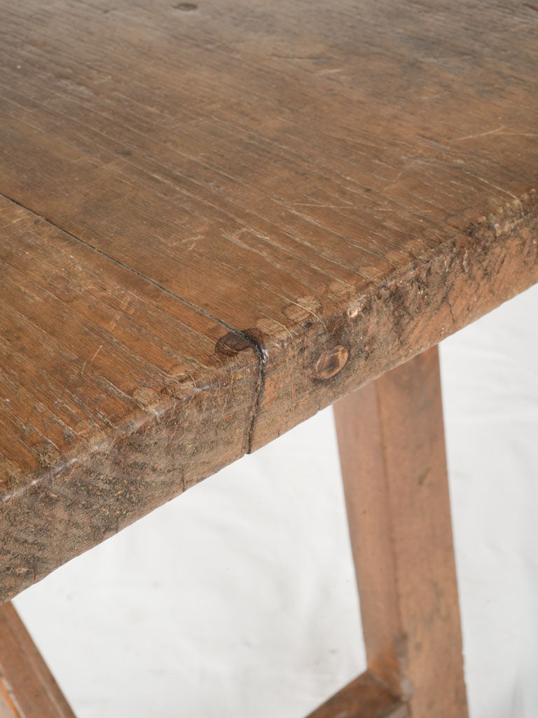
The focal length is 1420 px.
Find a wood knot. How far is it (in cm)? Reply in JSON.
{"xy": [236, 341], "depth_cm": 74.8}
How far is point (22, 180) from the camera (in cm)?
86.7
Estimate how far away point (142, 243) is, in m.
0.809
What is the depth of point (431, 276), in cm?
80.5
